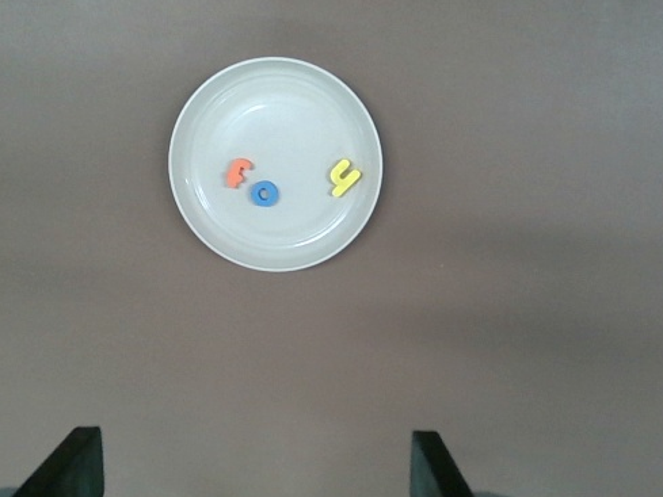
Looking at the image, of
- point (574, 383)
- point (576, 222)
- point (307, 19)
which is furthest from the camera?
point (574, 383)

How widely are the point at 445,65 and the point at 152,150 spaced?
0.946 ft

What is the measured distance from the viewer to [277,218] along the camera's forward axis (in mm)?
519

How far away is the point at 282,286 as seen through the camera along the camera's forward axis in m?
0.543

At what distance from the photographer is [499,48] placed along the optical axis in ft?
1.577

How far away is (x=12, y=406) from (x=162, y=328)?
21.5cm

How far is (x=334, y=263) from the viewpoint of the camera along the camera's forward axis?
0.536 metres

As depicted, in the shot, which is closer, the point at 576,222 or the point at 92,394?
the point at 576,222

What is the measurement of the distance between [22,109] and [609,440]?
0.707m

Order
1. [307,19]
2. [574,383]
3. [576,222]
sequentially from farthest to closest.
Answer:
[574,383], [576,222], [307,19]

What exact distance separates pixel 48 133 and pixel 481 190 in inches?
16.86

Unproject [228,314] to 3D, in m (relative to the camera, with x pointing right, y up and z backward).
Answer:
(-0.110, -0.071, -0.552)

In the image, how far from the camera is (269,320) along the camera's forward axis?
553mm

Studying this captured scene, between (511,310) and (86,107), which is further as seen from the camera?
(511,310)

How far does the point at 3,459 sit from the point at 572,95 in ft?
2.438

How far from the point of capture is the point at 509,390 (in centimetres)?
57.6

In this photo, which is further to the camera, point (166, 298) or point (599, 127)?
point (166, 298)

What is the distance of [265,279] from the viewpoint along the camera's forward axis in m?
0.541

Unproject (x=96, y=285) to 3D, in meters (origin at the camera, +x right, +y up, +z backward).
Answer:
(-0.250, -0.039, -0.543)

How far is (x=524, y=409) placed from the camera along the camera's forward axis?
0.582 meters

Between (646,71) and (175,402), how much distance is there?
57.5 cm

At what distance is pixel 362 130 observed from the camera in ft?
1.588

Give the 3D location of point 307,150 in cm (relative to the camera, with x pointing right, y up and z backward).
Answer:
(-2.4, 9.3, -50.1)
